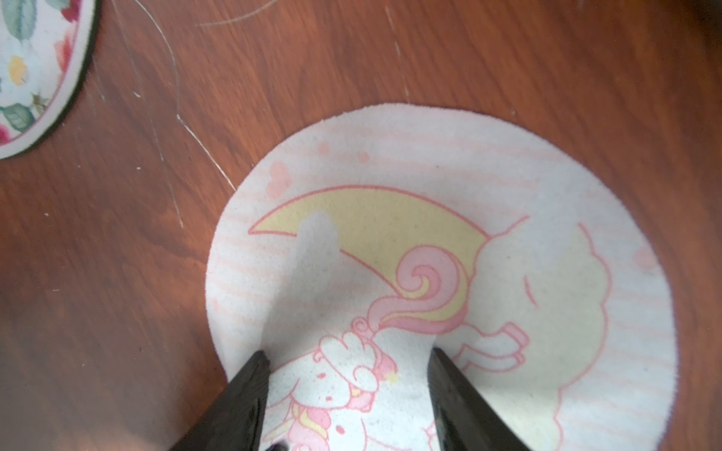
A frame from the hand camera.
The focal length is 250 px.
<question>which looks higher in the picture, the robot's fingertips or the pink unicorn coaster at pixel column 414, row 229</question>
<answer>the pink unicorn coaster at pixel column 414, row 229</answer>
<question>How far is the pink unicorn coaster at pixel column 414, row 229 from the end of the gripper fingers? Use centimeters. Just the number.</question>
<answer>5</answer>
